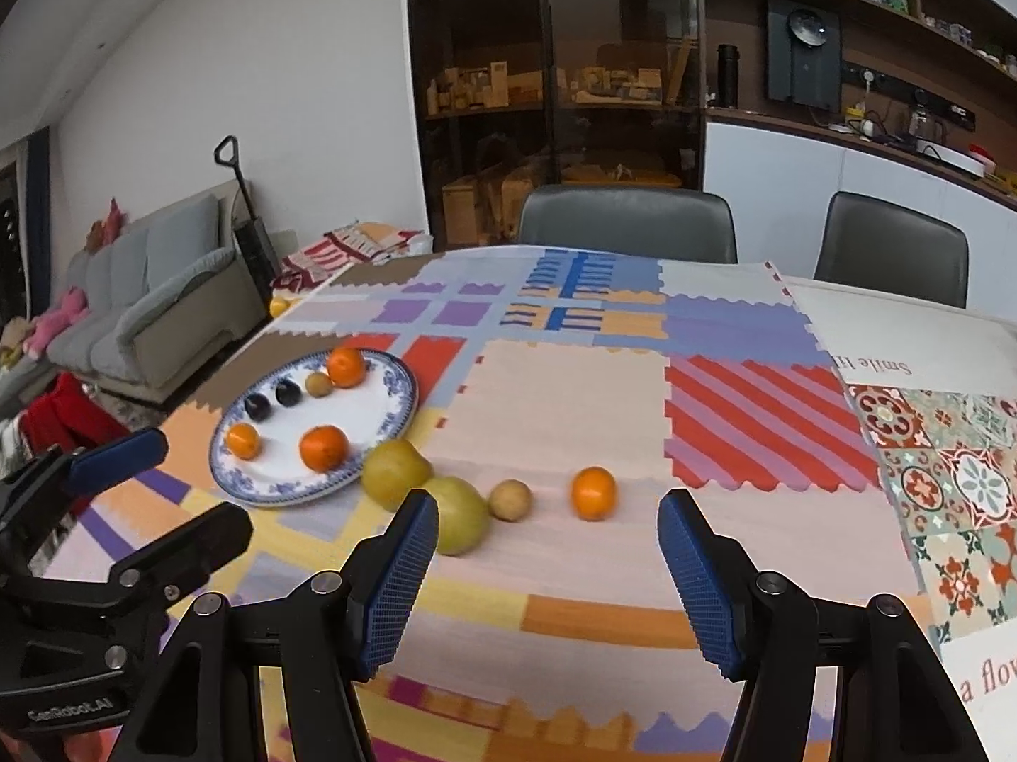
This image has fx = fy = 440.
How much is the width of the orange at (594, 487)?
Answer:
29 millimetres
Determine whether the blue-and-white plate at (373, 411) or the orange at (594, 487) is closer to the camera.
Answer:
The orange
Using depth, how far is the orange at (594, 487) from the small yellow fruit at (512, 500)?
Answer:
53 millimetres
